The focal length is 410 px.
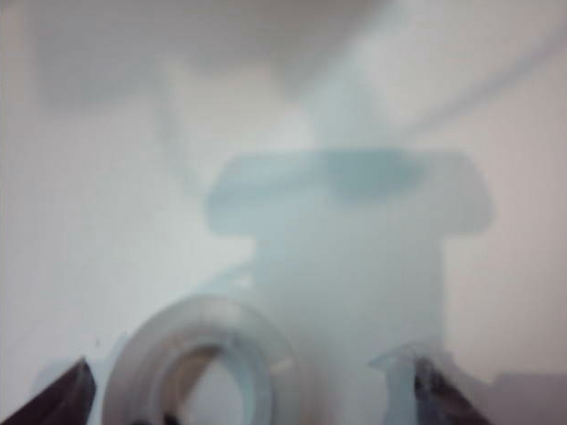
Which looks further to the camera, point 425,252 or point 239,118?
point 239,118

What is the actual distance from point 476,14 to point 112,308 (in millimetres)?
147

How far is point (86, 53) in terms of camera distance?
0.497 ft

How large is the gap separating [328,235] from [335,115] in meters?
0.04

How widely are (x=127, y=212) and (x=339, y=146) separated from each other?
0.07 meters

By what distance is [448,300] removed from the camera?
0.358 feet

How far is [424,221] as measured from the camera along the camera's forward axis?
116 millimetres

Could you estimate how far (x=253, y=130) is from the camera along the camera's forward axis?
133 mm

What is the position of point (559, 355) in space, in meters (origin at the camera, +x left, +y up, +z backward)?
(-0.069, -0.036, -0.101)

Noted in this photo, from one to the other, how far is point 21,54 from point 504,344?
0.19 metres

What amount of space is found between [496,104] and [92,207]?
0.424ft

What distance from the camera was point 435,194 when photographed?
118 millimetres

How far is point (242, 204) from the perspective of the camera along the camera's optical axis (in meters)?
0.13

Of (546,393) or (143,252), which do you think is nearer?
(546,393)

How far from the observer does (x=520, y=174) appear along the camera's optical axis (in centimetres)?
11.6

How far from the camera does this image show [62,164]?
139mm

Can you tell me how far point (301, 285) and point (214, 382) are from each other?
3.4 centimetres

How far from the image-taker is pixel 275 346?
0.11 metres

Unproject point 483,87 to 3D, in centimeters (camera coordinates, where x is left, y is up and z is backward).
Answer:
(-6.2, 3.8, -12.6)

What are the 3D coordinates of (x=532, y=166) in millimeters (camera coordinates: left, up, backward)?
(-71, 13, -117)
